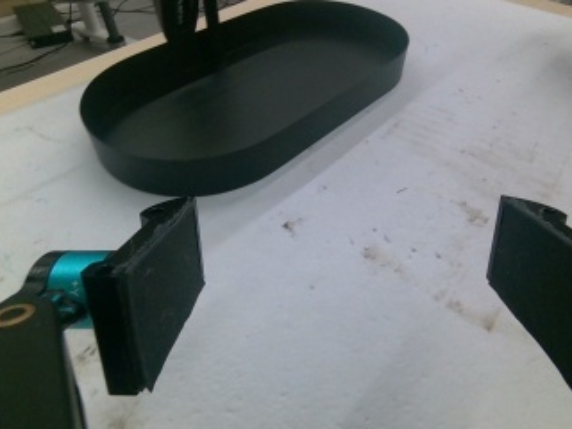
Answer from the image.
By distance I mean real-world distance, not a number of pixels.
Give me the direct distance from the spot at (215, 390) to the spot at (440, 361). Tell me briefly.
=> They're about 100 mm apart.
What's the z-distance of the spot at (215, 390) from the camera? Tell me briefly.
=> Its depth is about 162 mm.
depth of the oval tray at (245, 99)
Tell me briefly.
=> Approximately 326 mm.
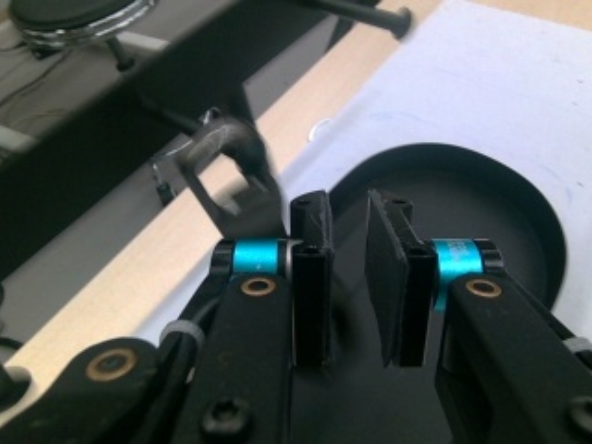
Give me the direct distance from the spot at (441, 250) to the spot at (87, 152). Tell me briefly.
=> They're about 91 mm apart.
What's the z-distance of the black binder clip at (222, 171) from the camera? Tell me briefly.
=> Its depth is about 363 mm.
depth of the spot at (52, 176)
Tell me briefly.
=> Approximately 102 mm.
